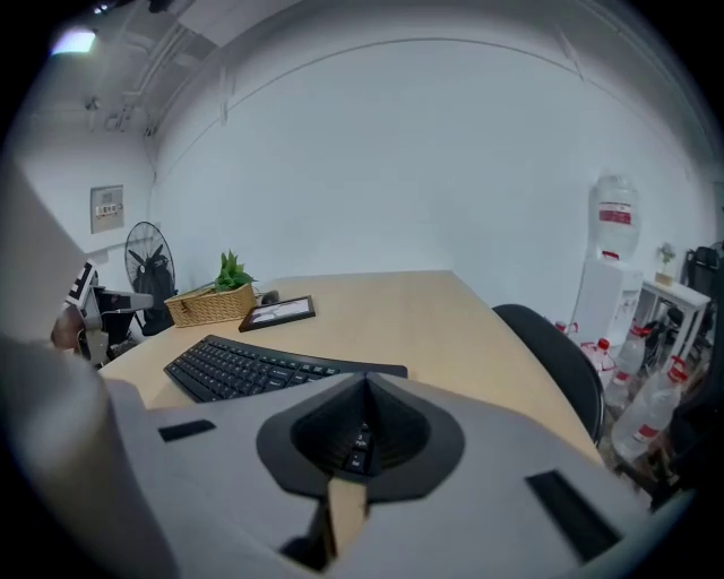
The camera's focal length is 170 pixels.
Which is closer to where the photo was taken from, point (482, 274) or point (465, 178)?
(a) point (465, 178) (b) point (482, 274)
(a) point (465, 178)
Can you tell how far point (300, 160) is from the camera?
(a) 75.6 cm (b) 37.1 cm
(a) 75.6 cm
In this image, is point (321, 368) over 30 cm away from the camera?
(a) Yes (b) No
(b) No
